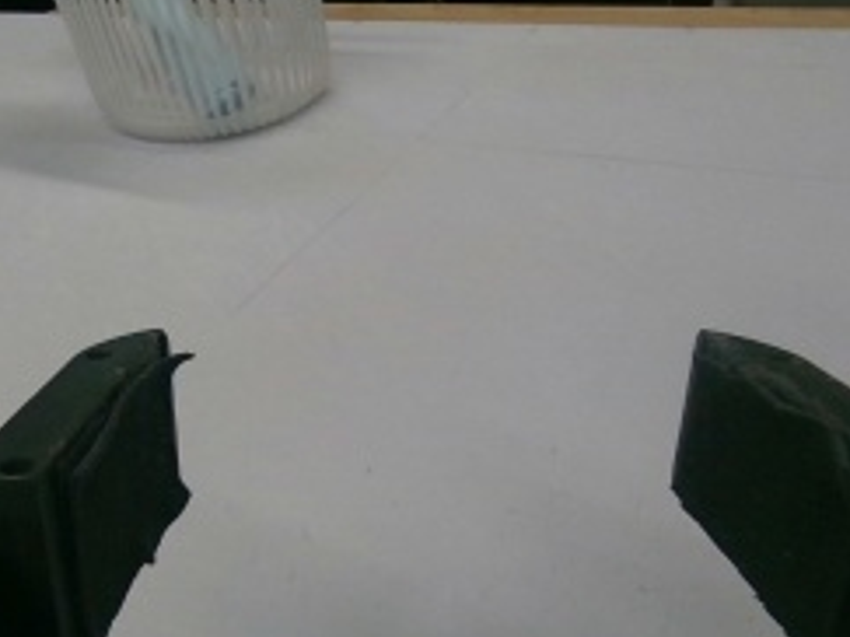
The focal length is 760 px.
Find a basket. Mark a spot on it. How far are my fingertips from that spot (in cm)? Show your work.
Where the fingertips would meet: at (426, 404), depth ≈ 11.2 cm
Basket: at (190, 36), depth ≈ 32.4 cm
Ahead = object depth - fingertip depth = 32.4 - 11.2 = 21.2 cm
Right of the fingertips ≈ -8.4 cm
Down from the fingertips ≈ -14.5 cm
Distance = √(ahead² + right² + down²) = √(21.2² + (-8.4)² + (-14.5)²) = 27.0 cm
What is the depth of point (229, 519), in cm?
18.3
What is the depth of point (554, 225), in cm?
26.0
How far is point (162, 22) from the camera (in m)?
0.318
